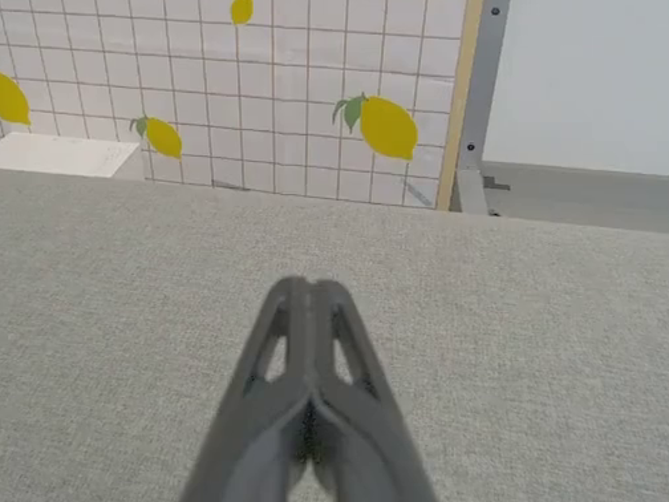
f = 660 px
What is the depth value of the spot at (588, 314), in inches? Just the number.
13.9
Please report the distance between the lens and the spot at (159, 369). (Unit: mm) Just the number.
294
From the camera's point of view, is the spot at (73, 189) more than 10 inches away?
yes
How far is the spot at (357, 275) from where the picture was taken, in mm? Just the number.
368
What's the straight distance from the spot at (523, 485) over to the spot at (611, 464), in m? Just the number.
0.040
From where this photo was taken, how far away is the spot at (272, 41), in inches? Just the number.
34.5
